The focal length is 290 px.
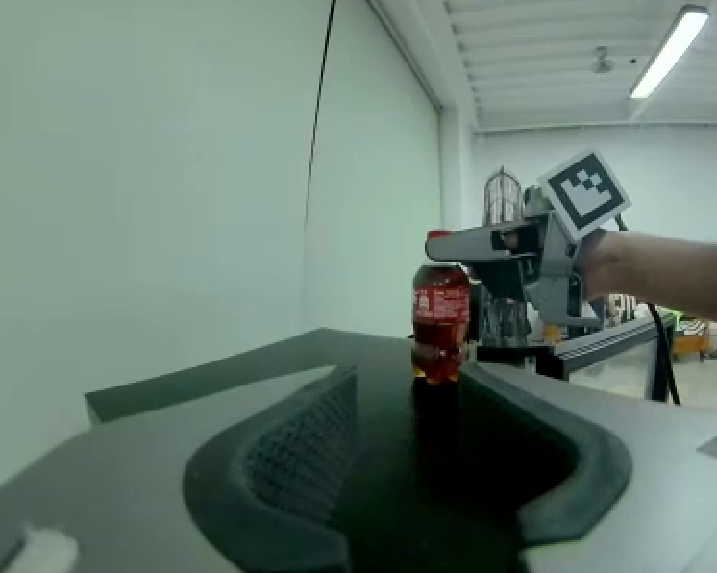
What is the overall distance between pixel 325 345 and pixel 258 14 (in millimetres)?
951

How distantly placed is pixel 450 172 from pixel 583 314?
8.070 ft

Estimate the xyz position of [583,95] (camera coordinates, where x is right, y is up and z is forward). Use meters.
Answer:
(2.375, 1.977, 2.064)

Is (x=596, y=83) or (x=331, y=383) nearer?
(x=331, y=383)

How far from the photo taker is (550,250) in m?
0.208

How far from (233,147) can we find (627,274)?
33.80 inches

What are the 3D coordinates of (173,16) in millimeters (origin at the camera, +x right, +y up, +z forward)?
(-472, 589, 456)

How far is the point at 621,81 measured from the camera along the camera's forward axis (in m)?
1.640

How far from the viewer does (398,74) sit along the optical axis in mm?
1519

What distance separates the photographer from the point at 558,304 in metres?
0.230

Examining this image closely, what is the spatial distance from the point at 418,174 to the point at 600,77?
2.192 metres

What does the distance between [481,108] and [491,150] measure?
53.4 cm

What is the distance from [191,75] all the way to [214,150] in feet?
0.638

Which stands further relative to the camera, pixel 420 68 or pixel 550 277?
pixel 420 68

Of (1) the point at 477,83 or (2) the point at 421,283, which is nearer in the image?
(2) the point at 421,283

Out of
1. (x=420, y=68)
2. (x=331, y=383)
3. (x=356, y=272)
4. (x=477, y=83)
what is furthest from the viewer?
(x=477, y=83)

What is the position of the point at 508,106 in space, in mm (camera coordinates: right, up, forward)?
(1707, 2055, 2630)

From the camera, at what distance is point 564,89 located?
80.57 inches

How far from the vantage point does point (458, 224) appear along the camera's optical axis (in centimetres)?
239.7

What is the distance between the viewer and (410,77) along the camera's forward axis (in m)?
1.683

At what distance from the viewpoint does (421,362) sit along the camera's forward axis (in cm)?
29.5

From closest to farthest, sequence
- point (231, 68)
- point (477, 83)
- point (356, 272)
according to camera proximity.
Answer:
point (231, 68) < point (356, 272) < point (477, 83)

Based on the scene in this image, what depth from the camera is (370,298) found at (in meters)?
1.473
